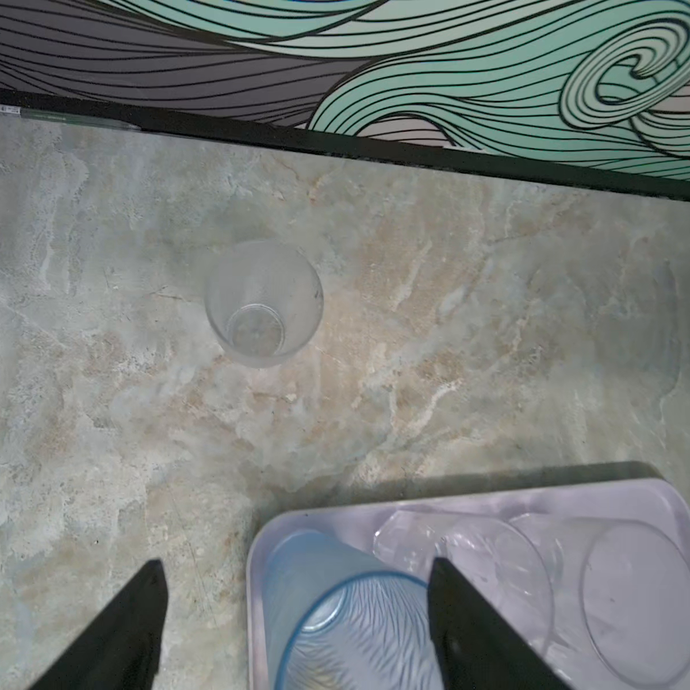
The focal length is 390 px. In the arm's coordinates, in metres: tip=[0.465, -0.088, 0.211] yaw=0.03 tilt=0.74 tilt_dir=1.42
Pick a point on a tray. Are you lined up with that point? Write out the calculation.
Tray: pixel (648, 501)
Where the gripper would land if lowered vertically: (251, 503)
Gap right in the picture ~ 0.349 m
Gap up in the picture ~ -0.007 m
Picture right, in the arm's axes = (cos(yaw), sin(yaw)) = (cos(0.03), sin(0.03)) = (1.000, 0.030)
Picture up, in the arm's axes = (-sin(yaw), cos(yaw)) = (-0.030, 1.000)
Move = gap right * picture right + gap up * picture up = 0.349 * (1.000, 0.030) + (-0.007) * (-0.030, 1.000) = (0.349, 0.003) m
Goal = tip + move = (0.465, -0.088) + (0.349, 0.003) = (0.814, -0.085) m
Distance to move = sqrt(0.349**2 + 0.003**2) = 0.349 m
Lined up (within 0.02 m)? 0.349 >= 0.02, so no
